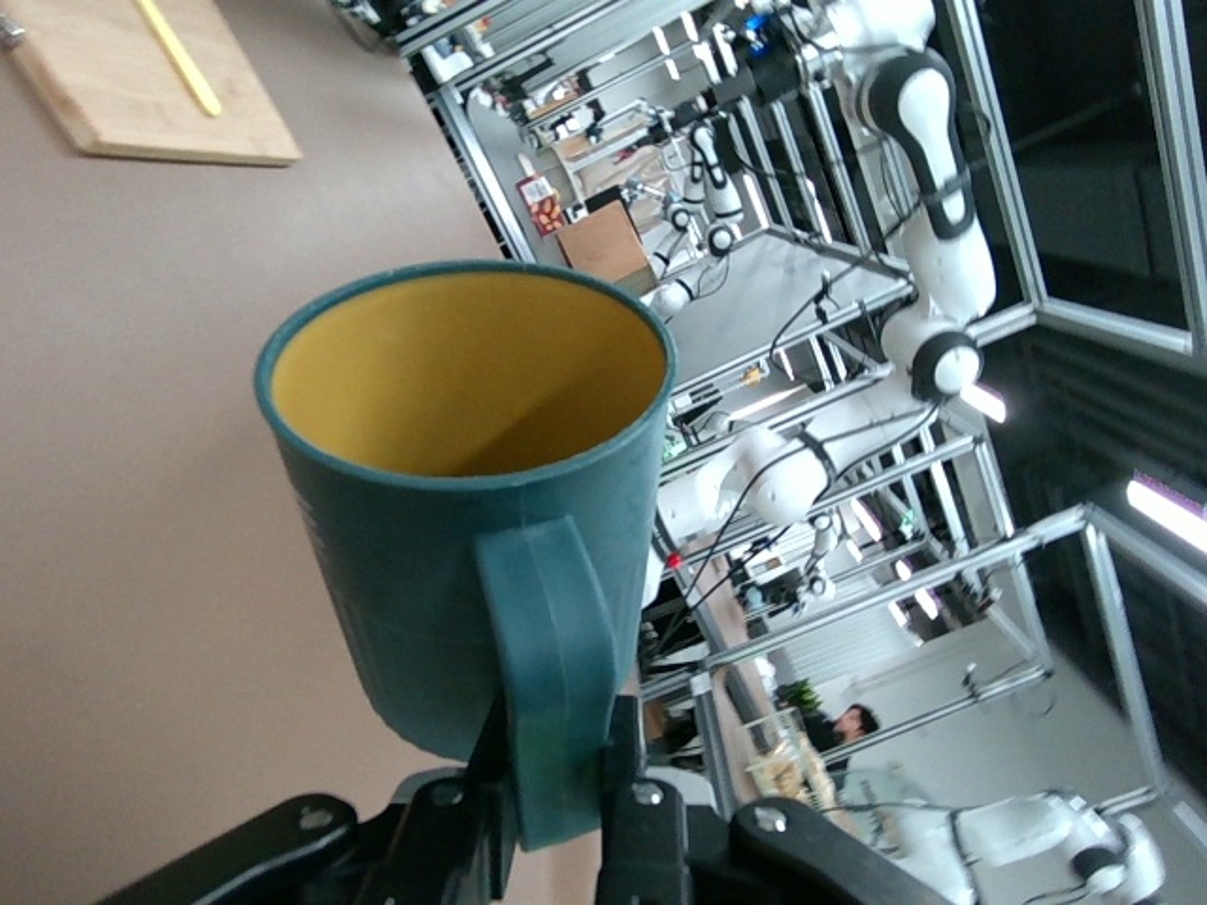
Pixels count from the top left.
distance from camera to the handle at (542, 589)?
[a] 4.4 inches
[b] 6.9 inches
a

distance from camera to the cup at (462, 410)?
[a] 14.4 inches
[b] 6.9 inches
b

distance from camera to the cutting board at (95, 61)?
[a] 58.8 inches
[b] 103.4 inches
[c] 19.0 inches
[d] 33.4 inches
c

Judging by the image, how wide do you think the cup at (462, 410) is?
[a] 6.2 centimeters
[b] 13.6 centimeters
a

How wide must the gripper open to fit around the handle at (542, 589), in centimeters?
1.8 centimeters

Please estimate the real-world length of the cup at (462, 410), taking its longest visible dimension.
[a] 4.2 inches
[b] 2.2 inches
a

